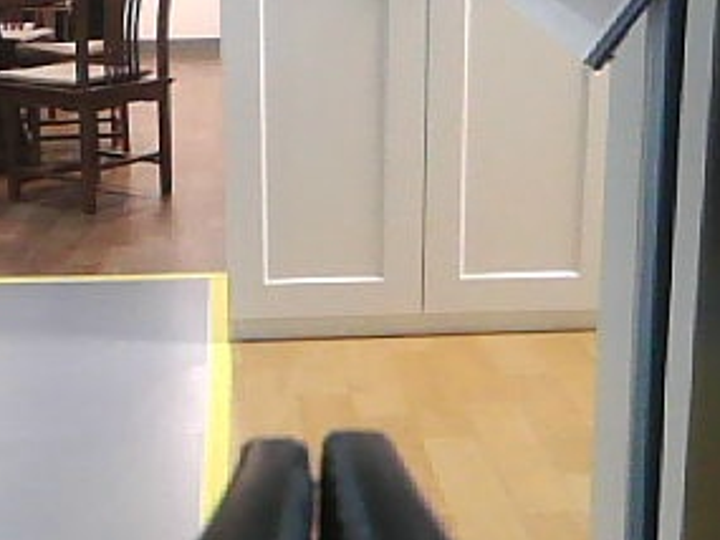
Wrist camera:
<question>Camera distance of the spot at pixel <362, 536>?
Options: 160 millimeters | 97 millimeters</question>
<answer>97 millimeters</answer>
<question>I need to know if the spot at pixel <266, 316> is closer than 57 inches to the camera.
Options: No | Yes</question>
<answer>No</answer>
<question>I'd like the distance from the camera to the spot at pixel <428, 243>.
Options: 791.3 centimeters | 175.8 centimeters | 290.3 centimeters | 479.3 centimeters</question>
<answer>290.3 centimeters</answer>
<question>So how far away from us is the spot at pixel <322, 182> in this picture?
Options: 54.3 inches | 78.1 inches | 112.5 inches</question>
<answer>112.5 inches</answer>
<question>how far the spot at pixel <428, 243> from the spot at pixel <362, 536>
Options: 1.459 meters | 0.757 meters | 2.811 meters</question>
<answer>2.811 meters</answer>
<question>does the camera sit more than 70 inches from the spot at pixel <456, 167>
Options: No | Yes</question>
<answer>Yes</answer>
